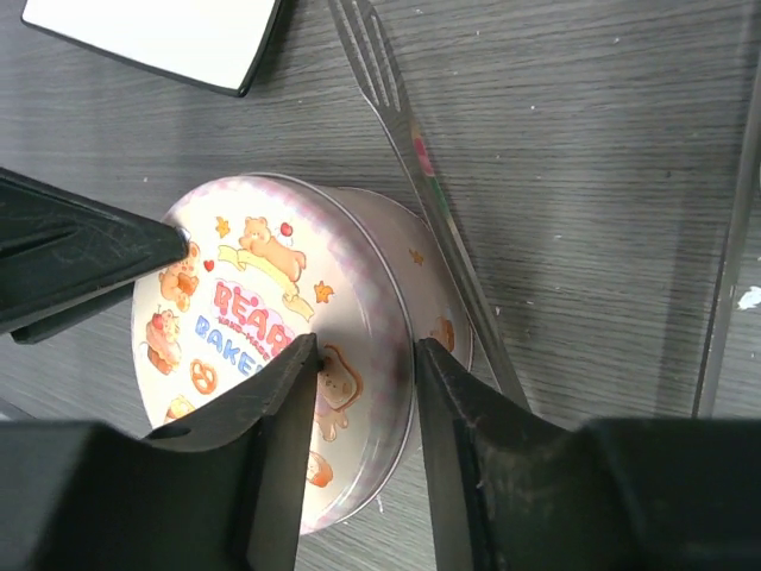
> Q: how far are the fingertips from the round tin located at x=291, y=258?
Approximately 1.5 inches.
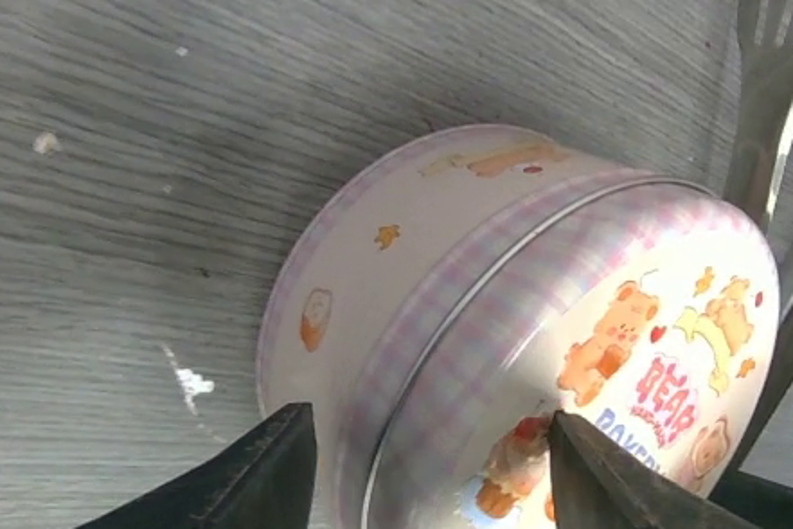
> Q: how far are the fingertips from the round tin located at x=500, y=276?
Approximately 1.4 inches.
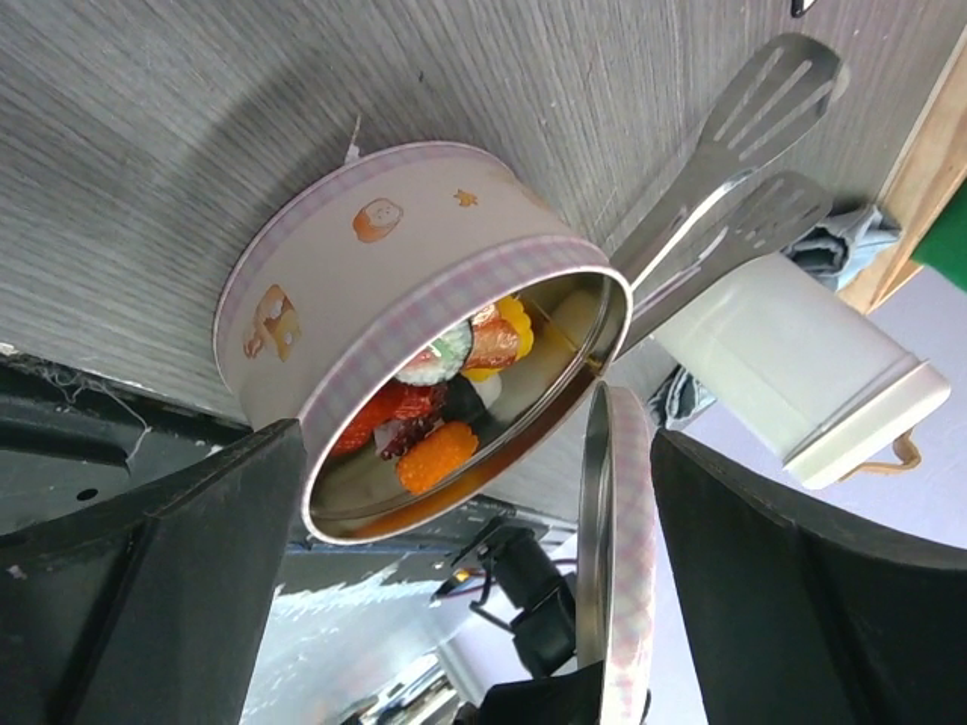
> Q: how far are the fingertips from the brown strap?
Approximately 13.8 inches.
